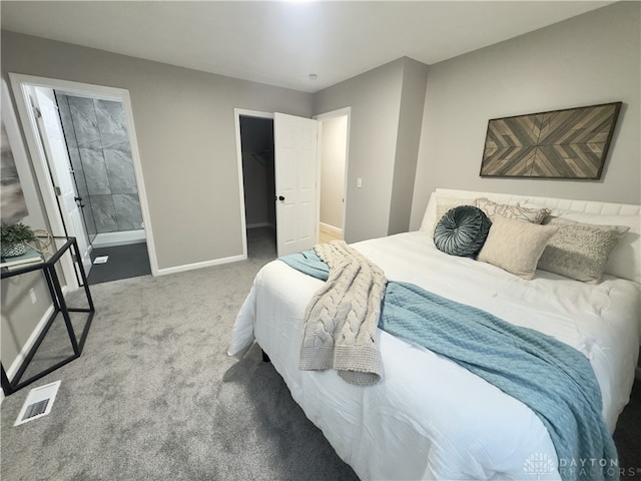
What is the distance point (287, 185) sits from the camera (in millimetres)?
3664

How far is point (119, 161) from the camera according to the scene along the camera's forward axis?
4.35 meters

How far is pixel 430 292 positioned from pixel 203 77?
131 inches

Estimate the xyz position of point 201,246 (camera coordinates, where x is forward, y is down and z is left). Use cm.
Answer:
(340, 7, 158)

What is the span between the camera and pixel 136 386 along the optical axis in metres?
1.61

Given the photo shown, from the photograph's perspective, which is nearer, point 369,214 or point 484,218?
point 484,218

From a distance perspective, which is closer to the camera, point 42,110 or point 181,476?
point 181,476

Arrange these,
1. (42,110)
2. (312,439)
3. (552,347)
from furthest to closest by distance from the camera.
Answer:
(42,110), (312,439), (552,347)

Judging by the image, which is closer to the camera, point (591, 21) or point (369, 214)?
point (591, 21)

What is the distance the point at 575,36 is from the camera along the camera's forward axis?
1826 millimetres

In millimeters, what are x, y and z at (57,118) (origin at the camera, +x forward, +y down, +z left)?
(3104, -1482, 3202)

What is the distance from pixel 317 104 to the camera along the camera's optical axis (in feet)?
12.3

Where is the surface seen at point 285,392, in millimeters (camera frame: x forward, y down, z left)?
(1604, 955, 217)

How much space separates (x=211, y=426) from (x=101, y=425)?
1.94ft

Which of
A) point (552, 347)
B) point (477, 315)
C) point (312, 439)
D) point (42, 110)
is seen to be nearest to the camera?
point (552, 347)

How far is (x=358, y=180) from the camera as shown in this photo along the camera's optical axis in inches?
129

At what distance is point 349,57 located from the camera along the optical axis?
2559 mm

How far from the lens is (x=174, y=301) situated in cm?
260

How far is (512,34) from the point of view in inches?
81.7

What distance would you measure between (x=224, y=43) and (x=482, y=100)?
2.42 metres

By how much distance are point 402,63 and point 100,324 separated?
369 cm

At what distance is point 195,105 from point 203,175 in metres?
0.79

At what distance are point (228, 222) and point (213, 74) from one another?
70.5 inches
